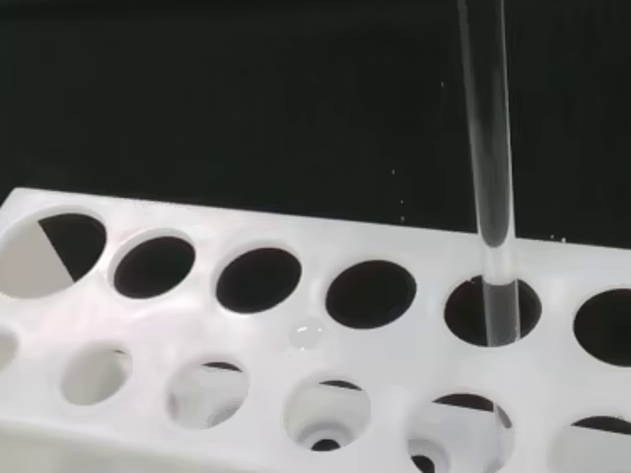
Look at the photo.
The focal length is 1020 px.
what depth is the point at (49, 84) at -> Around 47.1 cm.
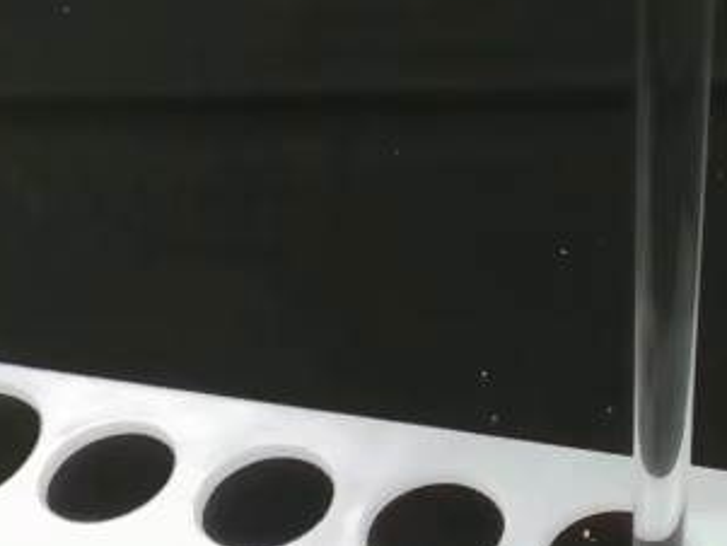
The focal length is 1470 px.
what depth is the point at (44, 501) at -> Around 24.6 cm.
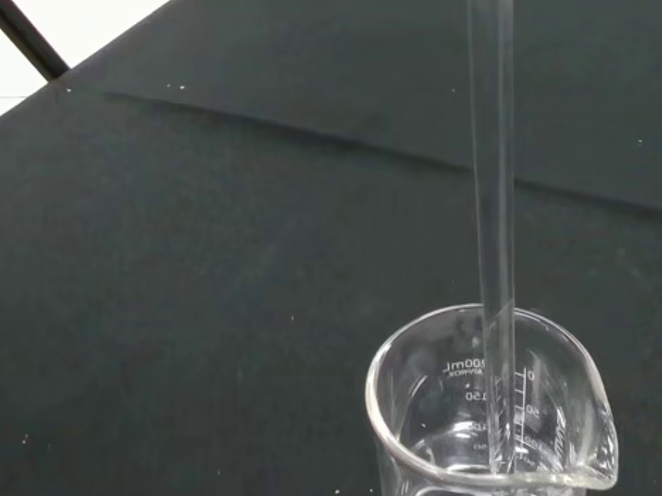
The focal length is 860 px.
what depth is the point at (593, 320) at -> Around 39.6 cm.
